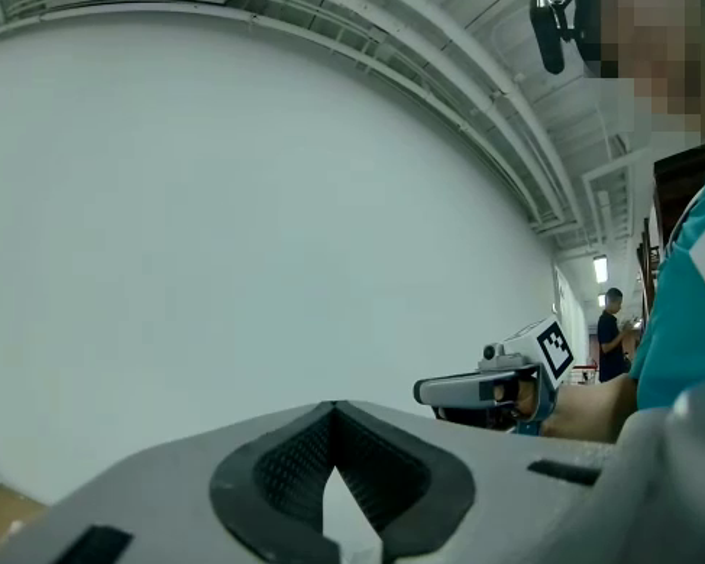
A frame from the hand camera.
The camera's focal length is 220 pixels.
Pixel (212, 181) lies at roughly 495 mm from the camera.
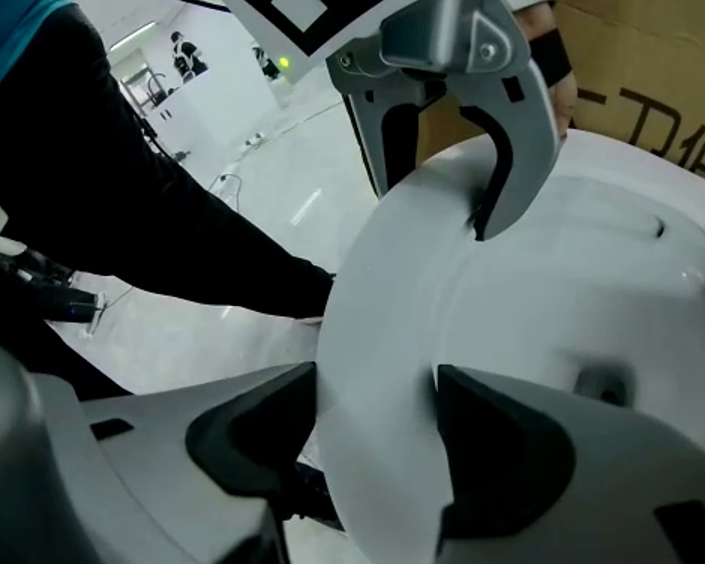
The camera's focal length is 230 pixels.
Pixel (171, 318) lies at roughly 759 mm from the camera.
